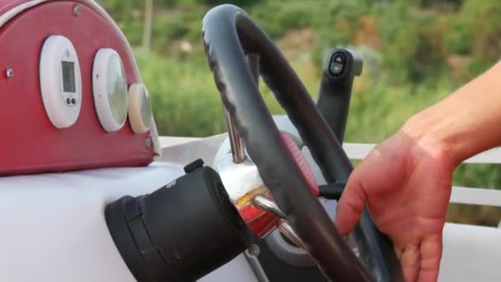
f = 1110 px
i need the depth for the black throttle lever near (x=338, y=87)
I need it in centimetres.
174.8
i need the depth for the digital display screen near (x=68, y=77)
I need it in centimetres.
137.0
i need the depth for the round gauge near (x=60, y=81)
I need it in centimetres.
134.4
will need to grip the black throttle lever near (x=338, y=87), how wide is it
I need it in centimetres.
5.0
